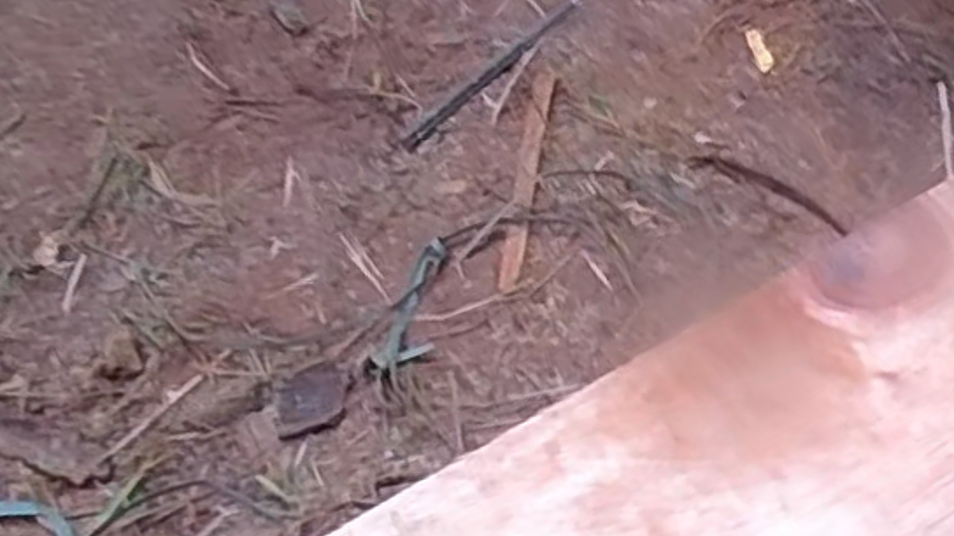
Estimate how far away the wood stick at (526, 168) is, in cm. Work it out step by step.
Edges: (546, 67), (505, 294)
Physical span: about 15.8 cm
Apparent span = sqrt((546 - 505)^2 + (294 - 67)^2) = 231 px
Focal length: about 1060 px
Distance = focal length * physical span / apparent span = 1060 * 15.8 / 231 = 72.5 cm
